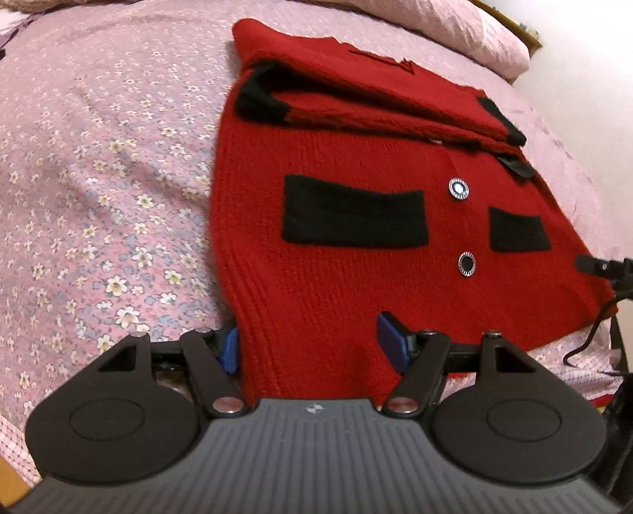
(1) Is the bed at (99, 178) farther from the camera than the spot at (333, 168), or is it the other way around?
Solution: The spot at (333, 168).
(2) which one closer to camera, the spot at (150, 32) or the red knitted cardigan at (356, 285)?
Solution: The red knitted cardigan at (356, 285).
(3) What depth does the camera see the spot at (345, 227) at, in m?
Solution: 0.199 m.
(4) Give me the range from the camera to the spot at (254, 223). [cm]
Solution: 17.7 cm.
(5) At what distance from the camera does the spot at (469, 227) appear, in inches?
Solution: 9.7 in.
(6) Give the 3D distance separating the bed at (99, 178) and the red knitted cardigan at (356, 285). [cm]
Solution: 18.4 cm.
